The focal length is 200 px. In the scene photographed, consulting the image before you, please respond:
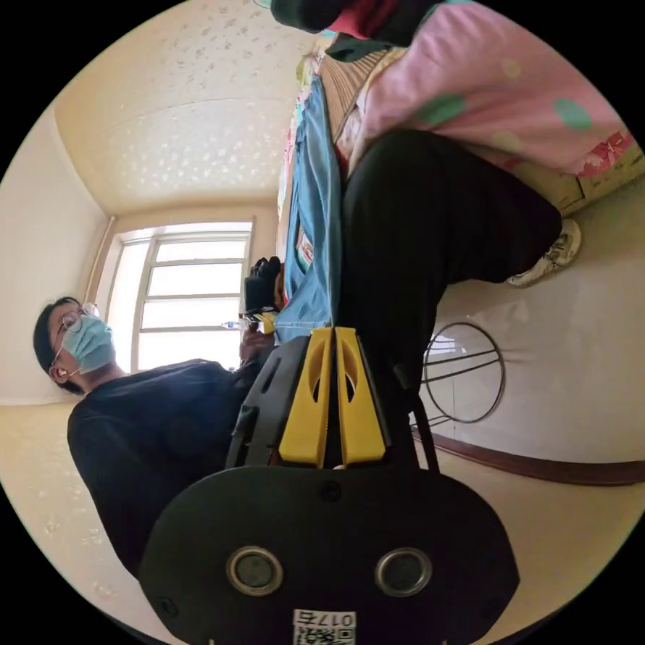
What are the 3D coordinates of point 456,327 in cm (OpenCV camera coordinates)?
(53.7, 1.2, 71.5)

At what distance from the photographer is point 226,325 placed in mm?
1955

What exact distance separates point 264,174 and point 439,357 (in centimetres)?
233.9

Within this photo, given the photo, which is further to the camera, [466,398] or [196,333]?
[196,333]

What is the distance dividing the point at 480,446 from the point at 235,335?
221.7 centimetres

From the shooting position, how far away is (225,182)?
1.852m

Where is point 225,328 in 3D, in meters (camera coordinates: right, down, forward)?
(-1.043, 0.056, 2.063)

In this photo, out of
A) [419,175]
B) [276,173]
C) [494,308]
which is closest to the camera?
[419,175]

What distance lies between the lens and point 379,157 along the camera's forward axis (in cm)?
18.4

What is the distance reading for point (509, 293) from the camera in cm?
49.3

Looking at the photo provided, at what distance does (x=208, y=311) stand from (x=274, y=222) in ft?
4.135

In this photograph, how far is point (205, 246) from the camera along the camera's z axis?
2.246 meters

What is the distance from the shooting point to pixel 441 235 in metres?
0.198

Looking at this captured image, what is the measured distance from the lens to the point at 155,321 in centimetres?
190.6

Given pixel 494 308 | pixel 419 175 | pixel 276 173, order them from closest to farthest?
1. pixel 419 175
2. pixel 494 308
3. pixel 276 173

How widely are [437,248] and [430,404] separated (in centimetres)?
87.2

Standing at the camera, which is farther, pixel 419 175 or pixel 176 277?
pixel 176 277

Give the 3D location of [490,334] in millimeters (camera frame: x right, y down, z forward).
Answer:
(589, 33, 567)

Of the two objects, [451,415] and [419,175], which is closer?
[419,175]

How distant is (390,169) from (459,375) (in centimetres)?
79.6

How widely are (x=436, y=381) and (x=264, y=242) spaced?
2.151 metres

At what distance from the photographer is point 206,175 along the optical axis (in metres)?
1.676

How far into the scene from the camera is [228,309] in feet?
7.018
